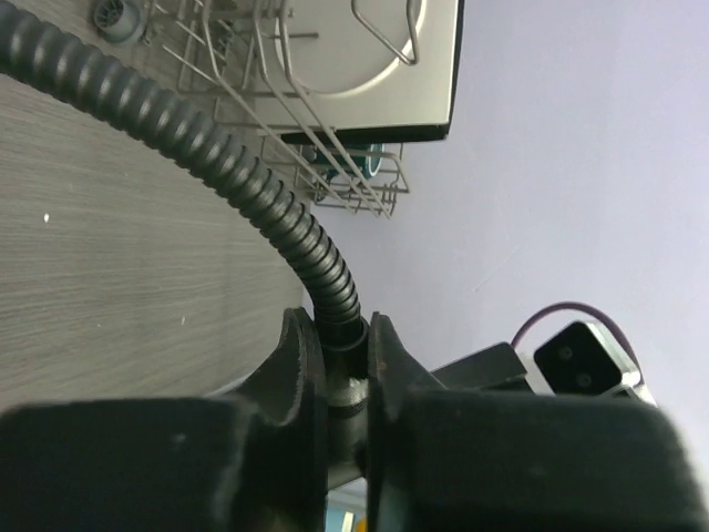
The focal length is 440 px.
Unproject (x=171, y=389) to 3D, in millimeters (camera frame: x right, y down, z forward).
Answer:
(-190, 125, 445)

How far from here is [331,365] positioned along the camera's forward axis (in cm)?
13.2

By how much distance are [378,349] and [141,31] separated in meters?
0.33

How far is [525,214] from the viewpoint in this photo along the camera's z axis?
0.74 meters

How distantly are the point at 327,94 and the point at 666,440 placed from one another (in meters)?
0.42

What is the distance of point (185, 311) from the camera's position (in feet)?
1.50

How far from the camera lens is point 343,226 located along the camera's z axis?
31.72 inches

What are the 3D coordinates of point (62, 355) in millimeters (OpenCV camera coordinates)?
(-215, 64, 316)

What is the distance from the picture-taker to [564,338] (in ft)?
0.84

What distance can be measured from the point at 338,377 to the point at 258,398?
0.06m

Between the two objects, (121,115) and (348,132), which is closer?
(121,115)

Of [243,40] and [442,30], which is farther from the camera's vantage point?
[243,40]

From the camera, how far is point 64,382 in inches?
12.62

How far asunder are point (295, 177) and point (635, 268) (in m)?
0.57

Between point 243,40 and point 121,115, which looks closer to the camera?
point 121,115

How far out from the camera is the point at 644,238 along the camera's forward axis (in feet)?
2.29

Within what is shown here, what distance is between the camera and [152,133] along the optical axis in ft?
0.30

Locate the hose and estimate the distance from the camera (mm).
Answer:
(211, 139), 97 mm
